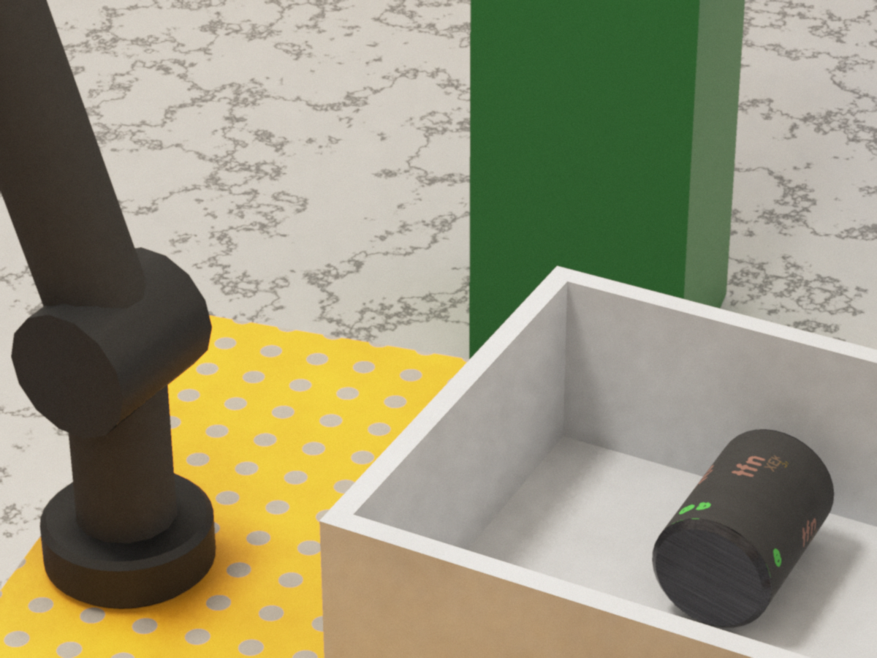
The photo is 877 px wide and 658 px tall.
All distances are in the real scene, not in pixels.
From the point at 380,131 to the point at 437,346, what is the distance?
1.894 feet

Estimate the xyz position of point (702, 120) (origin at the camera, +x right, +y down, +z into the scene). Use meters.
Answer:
(0.305, -0.241, 3.101)

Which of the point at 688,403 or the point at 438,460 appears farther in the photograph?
the point at 688,403

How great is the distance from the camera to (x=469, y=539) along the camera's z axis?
1.62 metres

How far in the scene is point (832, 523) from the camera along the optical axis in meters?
1.65

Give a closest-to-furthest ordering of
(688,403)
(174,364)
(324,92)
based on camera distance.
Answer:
1. (174,364)
2. (688,403)
3. (324,92)

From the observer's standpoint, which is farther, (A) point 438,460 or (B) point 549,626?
(A) point 438,460

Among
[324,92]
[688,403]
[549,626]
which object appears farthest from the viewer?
[324,92]

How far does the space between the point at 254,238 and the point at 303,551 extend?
1997 mm

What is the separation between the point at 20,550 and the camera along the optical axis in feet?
9.92

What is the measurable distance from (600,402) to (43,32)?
1.478ft

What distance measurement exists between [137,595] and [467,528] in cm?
20.2

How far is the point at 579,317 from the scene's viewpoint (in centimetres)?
167.4

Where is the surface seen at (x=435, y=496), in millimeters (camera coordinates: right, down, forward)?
(-1, 97, 1560)

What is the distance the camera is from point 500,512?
1.66m

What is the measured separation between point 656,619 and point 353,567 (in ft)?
0.58

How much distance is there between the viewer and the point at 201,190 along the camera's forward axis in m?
3.71

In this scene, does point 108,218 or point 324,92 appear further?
point 324,92

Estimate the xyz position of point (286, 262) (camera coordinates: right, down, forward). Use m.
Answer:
(-0.202, -0.089, 3.553)

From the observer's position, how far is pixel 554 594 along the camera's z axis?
55.14 inches

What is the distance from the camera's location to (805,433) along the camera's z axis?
163.5 centimetres

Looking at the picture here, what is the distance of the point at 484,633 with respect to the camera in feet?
4.72

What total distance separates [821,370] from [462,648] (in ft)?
1.00
